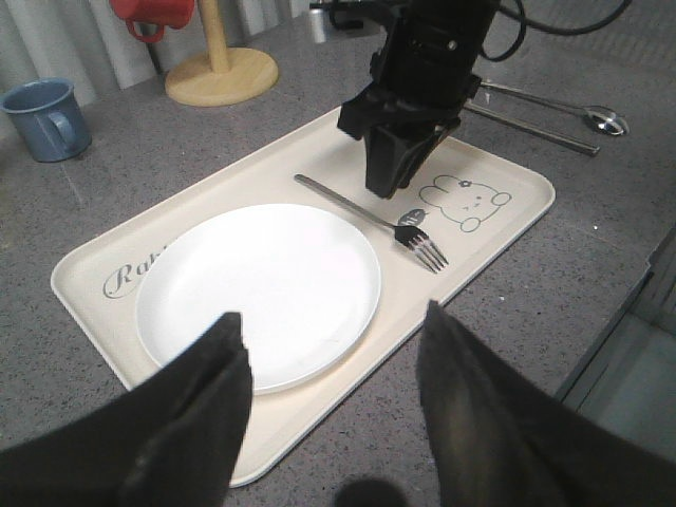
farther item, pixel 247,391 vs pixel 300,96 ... pixel 300,96
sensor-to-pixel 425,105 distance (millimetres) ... 359
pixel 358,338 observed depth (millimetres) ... 354
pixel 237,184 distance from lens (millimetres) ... 516
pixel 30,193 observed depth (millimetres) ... 539
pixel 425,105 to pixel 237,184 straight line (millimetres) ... 228
